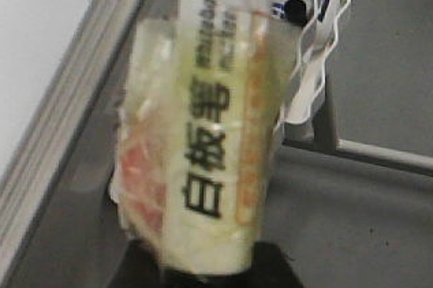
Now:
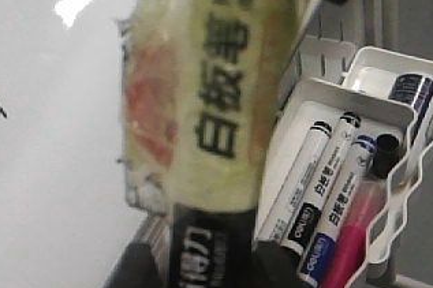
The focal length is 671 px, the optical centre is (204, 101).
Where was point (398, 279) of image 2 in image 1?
[335, 144]
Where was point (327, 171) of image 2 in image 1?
hidden
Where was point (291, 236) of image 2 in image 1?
hidden
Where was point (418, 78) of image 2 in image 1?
out of view
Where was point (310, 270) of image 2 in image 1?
hidden
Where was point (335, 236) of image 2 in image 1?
hidden
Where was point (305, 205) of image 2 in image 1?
hidden
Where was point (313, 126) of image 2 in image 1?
out of view
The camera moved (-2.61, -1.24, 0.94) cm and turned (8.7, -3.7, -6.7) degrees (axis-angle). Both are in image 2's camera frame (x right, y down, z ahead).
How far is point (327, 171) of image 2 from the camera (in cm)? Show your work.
In image 1: hidden, so can't triangulate
Depth by eye: about 44.0 cm
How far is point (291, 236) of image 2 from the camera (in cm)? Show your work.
In image 1: hidden, so can't triangulate
Depth by eye: about 41.5 cm
